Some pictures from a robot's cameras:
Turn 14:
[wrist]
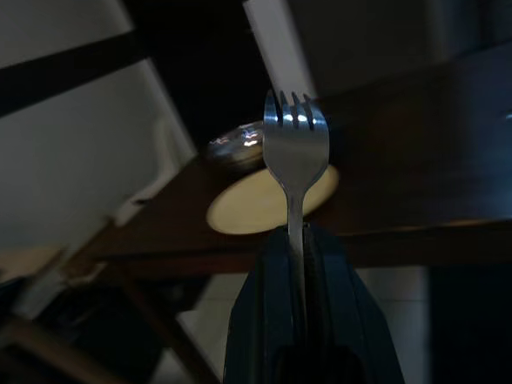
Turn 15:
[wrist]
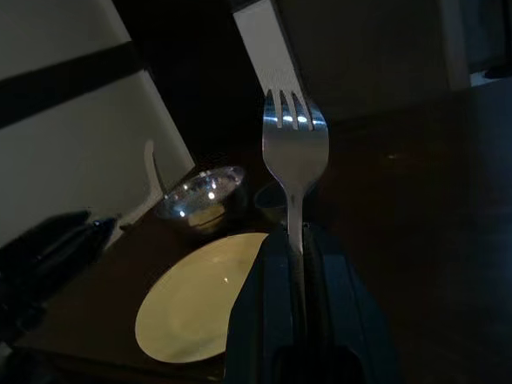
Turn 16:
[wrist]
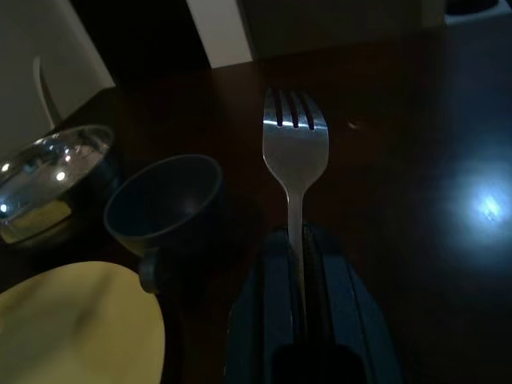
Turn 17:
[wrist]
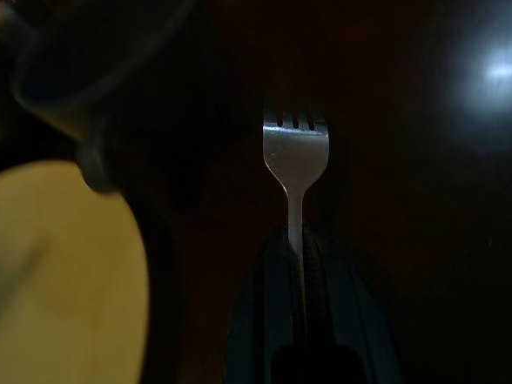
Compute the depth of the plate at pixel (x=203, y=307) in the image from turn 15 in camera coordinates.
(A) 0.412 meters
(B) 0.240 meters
(A)
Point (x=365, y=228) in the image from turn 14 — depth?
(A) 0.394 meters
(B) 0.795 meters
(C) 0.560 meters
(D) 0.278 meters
(A)
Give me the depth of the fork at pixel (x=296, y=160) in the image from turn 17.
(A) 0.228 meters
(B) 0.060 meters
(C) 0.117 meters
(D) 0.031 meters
(C)
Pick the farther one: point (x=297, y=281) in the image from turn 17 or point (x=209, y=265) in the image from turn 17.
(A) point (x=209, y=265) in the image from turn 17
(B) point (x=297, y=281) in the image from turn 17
(A)
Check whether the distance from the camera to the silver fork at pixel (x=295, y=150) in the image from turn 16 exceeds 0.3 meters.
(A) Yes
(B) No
(B)
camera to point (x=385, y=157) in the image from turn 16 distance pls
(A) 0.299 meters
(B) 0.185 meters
(A)
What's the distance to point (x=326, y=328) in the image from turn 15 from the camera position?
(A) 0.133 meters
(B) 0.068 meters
(B)
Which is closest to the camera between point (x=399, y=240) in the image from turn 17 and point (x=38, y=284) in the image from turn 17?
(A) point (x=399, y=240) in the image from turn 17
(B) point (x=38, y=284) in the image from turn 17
(A)
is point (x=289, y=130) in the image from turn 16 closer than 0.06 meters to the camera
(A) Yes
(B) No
(B)
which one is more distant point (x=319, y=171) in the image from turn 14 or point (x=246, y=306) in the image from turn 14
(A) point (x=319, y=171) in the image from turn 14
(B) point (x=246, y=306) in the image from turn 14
(A)
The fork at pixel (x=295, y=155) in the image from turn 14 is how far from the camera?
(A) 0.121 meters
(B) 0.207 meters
(A)
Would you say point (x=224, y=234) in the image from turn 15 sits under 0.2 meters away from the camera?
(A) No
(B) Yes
(A)
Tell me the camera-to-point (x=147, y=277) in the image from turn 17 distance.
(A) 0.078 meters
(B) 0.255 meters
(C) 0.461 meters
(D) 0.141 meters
(D)
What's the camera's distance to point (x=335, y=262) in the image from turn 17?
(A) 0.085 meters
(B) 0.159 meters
(A)
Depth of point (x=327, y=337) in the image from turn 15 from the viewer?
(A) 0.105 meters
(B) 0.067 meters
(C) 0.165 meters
(B)
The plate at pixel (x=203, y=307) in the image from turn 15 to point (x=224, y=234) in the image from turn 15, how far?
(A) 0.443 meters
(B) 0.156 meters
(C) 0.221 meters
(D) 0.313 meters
(B)
